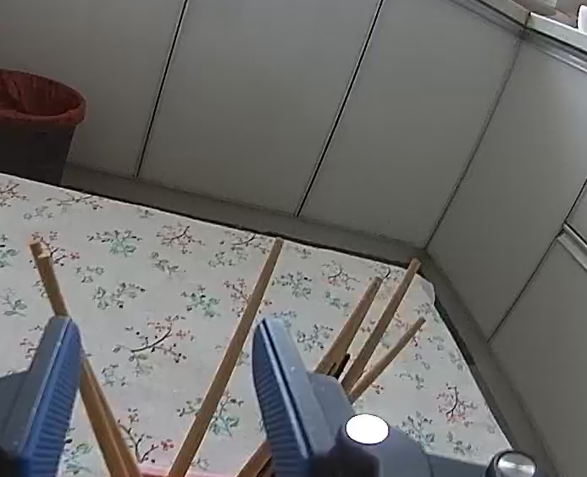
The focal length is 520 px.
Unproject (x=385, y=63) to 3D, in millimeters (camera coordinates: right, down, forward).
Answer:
(220, -384, 1117)

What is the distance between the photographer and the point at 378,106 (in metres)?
1.17

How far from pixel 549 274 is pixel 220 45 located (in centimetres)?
83.4

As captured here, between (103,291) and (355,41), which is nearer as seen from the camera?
(103,291)

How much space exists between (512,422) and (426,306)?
22.05 inches

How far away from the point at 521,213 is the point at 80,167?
1.01 metres

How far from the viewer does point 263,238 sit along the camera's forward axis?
0.64m

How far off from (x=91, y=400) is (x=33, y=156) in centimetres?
71.3

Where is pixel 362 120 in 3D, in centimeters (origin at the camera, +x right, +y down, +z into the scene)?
(16.5, -26.6, 118.3)

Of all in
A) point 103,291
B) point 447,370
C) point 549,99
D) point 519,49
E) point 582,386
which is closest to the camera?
point 103,291

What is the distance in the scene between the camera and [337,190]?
1.27 meters

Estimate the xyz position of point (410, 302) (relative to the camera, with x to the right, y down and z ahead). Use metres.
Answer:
(0.153, 0.082, 0.660)

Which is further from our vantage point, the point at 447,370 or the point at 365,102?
the point at 365,102

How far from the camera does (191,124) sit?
3.579 feet

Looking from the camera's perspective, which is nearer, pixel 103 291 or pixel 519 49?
pixel 103 291

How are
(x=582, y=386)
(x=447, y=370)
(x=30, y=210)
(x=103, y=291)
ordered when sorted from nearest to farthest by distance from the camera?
(x=103, y=291) → (x=30, y=210) → (x=447, y=370) → (x=582, y=386)

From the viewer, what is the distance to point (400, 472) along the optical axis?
7.3 cm

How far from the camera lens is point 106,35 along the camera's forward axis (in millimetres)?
941

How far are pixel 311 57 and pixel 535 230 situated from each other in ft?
2.03

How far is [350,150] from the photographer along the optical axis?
1217 millimetres

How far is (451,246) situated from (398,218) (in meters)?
0.16

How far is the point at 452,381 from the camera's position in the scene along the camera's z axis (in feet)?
1.81

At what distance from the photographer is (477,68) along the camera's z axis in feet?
3.85
